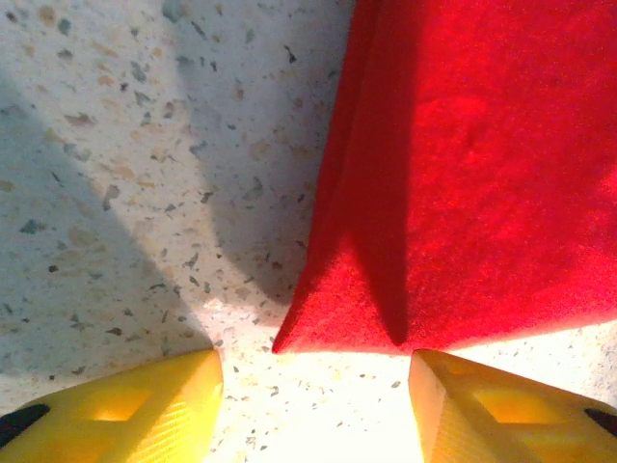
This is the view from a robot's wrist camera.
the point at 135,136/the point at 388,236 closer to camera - The point at 135,136
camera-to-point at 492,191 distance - 3.9 in
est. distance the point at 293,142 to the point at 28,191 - 1.9 in
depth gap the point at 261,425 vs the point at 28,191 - 1.8 in
